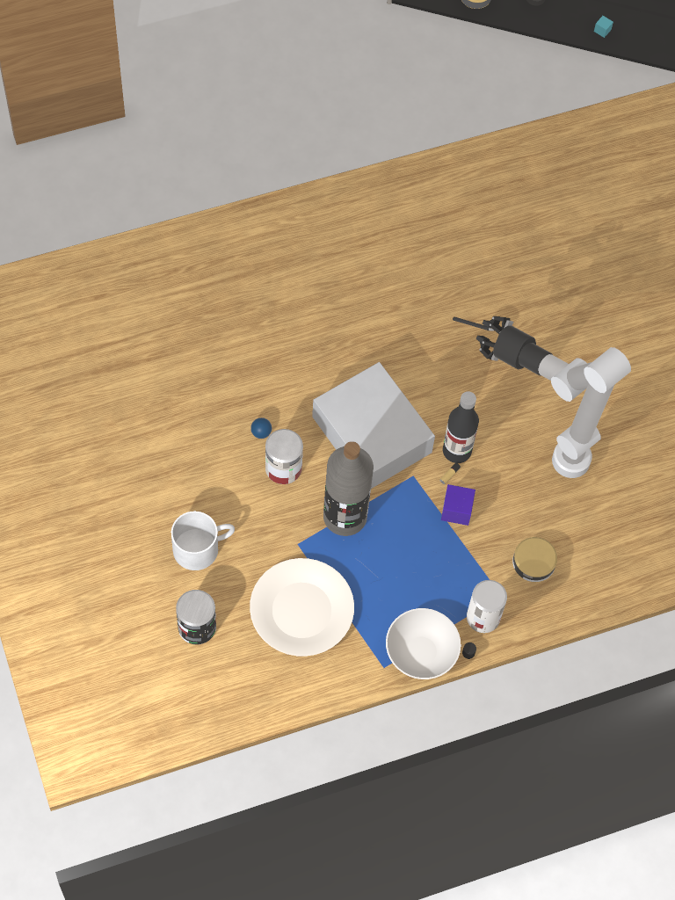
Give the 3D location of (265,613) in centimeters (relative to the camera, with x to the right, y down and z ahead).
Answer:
(-13.9, 31.8, 376.7)

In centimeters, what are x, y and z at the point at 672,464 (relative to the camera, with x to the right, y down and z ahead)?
(68.3, 3.0, 395.0)

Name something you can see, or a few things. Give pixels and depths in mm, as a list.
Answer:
- can (486,606): 3671 mm
- bottle (461,430): 3802 mm

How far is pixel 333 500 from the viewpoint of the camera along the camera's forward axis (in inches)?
146.59

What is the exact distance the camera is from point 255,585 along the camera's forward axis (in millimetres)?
3777

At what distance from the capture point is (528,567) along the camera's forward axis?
3.80 m

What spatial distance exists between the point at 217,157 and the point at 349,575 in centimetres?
159.6

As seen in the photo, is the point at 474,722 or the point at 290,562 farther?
the point at 474,722

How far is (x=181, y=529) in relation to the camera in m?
3.82

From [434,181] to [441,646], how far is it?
3.518ft

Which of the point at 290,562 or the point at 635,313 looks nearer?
the point at 290,562

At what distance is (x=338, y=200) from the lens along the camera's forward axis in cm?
419.2

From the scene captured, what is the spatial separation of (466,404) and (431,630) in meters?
0.44

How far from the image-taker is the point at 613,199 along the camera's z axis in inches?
166.16

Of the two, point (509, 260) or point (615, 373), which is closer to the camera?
point (615, 373)

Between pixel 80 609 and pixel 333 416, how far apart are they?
0.63 meters

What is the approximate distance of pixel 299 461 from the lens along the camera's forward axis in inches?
150.96

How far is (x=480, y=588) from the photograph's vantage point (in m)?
3.69
